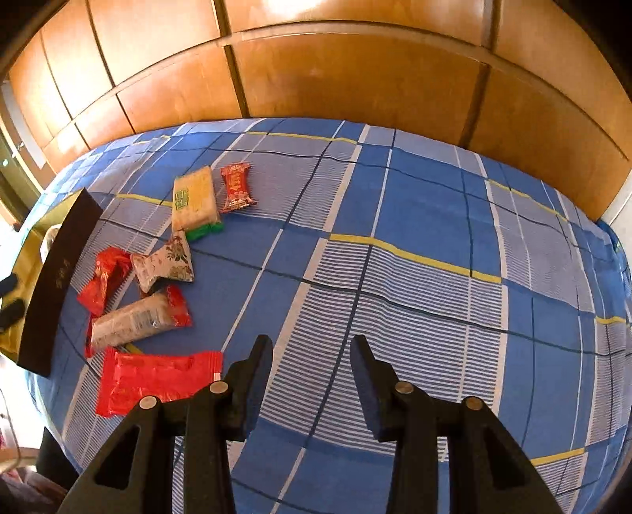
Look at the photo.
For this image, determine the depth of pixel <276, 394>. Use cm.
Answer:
14.4 centimeters
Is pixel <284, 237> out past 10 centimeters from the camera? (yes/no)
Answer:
yes
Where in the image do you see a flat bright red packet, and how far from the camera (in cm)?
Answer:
<154, 378>, 13.6 centimeters
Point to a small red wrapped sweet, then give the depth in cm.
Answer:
<236, 188>, 22.5 centimeters
